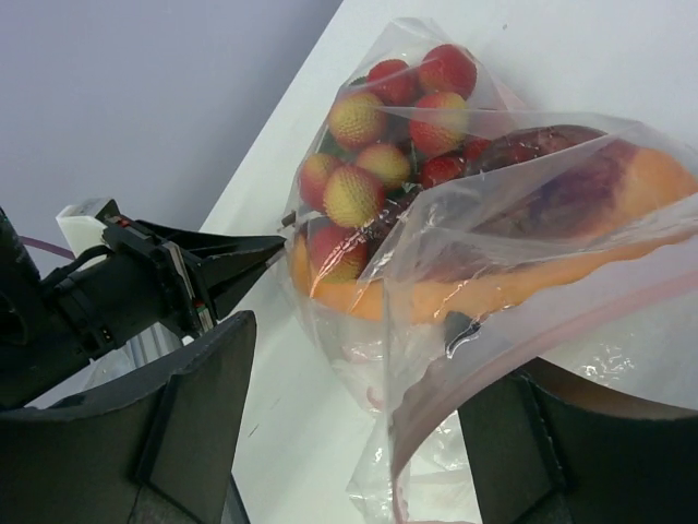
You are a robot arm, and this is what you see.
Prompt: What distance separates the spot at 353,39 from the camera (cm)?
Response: Around 44.8 cm.

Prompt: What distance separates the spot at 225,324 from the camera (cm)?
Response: Around 13.1 cm.

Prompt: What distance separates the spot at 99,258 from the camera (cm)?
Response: Around 33.6 cm.

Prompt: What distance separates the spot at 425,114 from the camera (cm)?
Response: Around 24.2 cm.

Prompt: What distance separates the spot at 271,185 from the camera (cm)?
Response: Around 46.8 cm.

